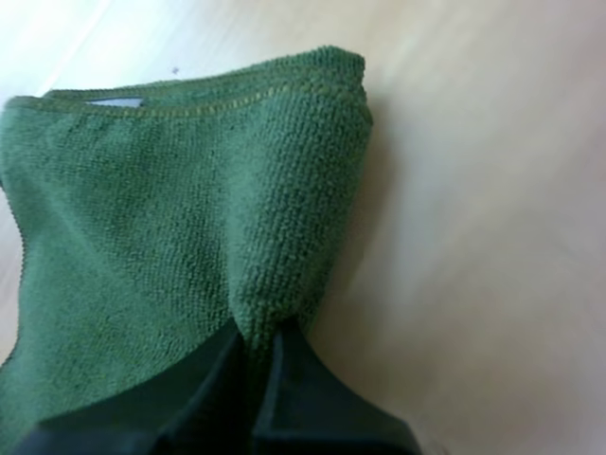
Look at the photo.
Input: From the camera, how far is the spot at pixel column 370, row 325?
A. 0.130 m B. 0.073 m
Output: A. 0.130 m
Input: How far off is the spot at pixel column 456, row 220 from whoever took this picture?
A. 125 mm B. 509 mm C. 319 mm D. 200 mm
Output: A. 125 mm
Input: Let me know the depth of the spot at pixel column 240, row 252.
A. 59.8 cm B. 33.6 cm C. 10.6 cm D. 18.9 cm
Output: C. 10.6 cm
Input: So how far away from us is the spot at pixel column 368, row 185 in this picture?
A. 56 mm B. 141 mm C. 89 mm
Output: B. 141 mm
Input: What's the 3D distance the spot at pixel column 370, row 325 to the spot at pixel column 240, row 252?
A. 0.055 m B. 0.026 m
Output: A. 0.055 m
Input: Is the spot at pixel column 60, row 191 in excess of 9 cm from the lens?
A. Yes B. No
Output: A. Yes
